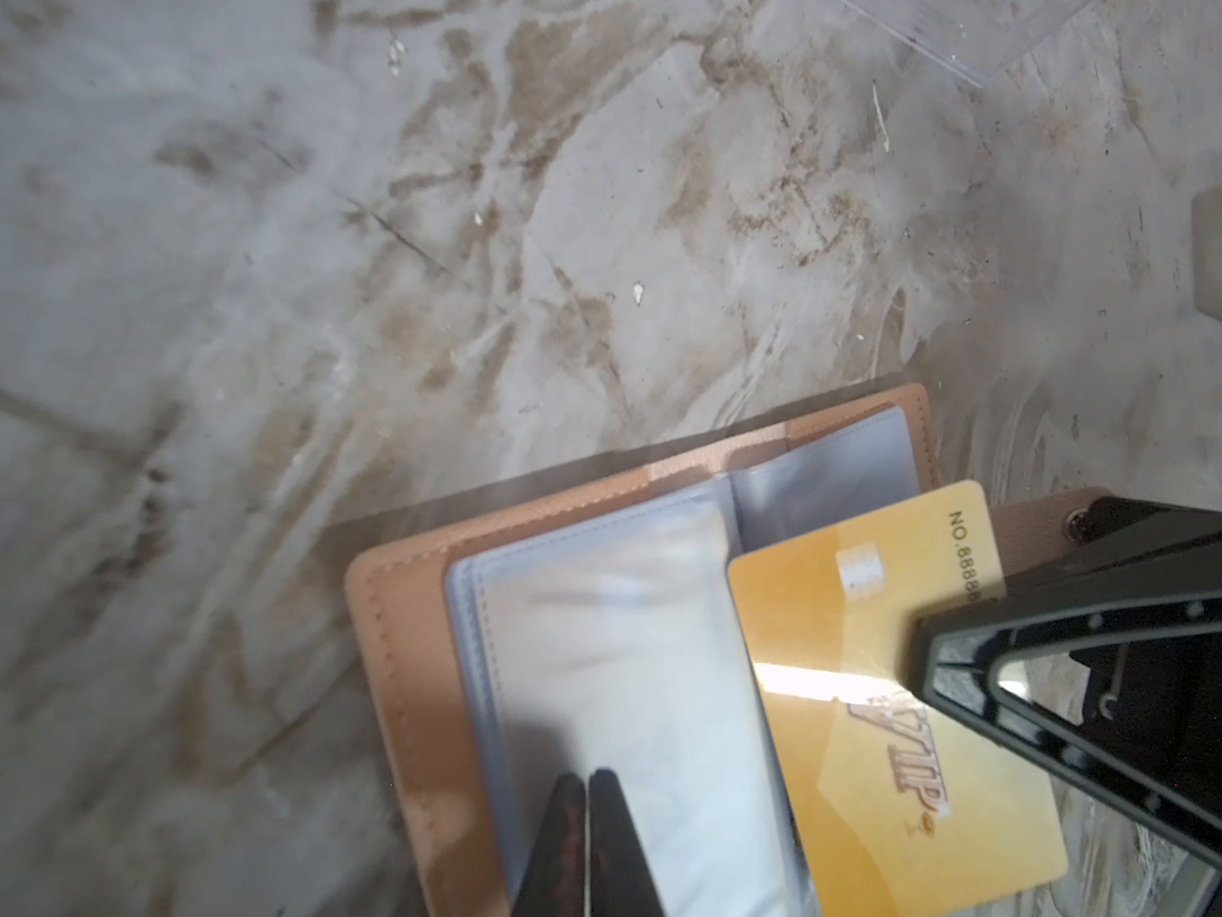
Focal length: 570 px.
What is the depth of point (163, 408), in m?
0.080
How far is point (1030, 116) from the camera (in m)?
0.220
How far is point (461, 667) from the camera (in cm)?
9.3
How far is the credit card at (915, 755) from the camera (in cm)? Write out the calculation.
True size ~ 8.5 cm
Endpoints: (851, 518), (957, 911)
Size in the image = sqrt((957 - 851)**2 + (911 - 518)**2) = 407 px
Distance from the camera = focal length * true size / size in the image = 570 * 8.5 / 407 = 11.9 cm
